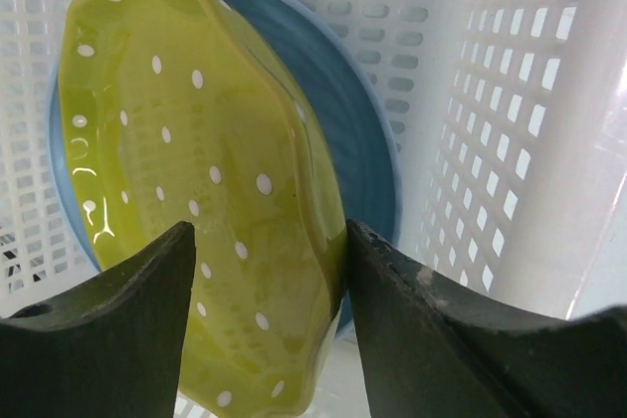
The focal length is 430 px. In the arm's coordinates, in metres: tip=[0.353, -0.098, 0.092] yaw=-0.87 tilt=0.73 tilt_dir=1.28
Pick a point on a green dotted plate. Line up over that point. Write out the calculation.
Green dotted plate: pixel (194, 141)
Going straight down, the gripper lands at: (268, 230)
Error right in the image ≈ -0.034 m
Error up in the image ≈ 0.028 m
Image right, in the arm's axes = (cos(yaw), sin(yaw)) = (cos(-0.87), sin(-0.87)) = (0.645, -0.764)
Image up, in the arm's axes = (-sin(yaw), cos(yaw)) = (0.764, 0.645)
Move = error right × image right + error up × image up = -0.034 × (0.645, -0.764) + 0.028 × (0.764, 0.645) = (-0.001, 0.044) m
New position = tip + move = (0.353, -0.098) + (-0.001, 0.044) = (0.352, -0.054) m
Distance to move = √((-0.001)² + 0.044²) = 0.044 m
Already lined up (within 0.02 m)? 0.044 ≥ 0.02, so no
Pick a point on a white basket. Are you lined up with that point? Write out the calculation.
White basket: pixel (511, 35)
Going straight down, the gripper lands at: (268, 230)
Error right in the image ≈ 0.066 m
Error up in the image ≈ 0.065 m
Image right, in the arm's axes = (cos(yaw), sin(yaw)) = (cos(-0.87), sin(-0.87)) = (0.645, -0.764)
Image up, in the arm's axes = (-sin(yaw), cos(yaw)) = (0.764, 0.645)
Move = error right × image right + error up × image up = 0.066 × (0.645, -0.764) + 0.065 × (0.764, 0.645) = (0.092, -0.008) m
New position = tip + move = (0.353, -0.098) + (0.092, -0.008) = (0.445, -0.106) m
Distance to move = √(0.092² + (-0.008)²) = 0.092 m
Lined up (within 0.02 m)? 0.092 ≥ 0.02, so no
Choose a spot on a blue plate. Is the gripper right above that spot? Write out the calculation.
Blue plate: pixel (294, 30)
Going straight down, the gripper lands at: (268, 230)
Error right in the image ≈ -0.007 m, ignoring height (the point only appears right of the landing spot because of the viewpoint)
Error up in the image ≈ 0.068 m
Image right, in the arm's axes = (cos(yaw), sin(yaw)) = (cos(-0.87), sin(-0.87)) = (0.645, -0.764)
Image up, in the arm's axes = (-sin(yaw), cos(yaw)) = (0.764, 0.645)
Move = error right × image right + error up × image up = -0.007 × (0.645, -0.764) + 0.068 × (0.764, 0.645) = (0.047, 0.049) m
New position = tip + move = (0.353, -0.098) + (0.047, 0.049) = (0.400, -0.049) m
Distance to move = √(0.047² + 0.049²) = 0.068 m
Lined up (within 0.02 m)? 0.068 ≥ 0.02, so no
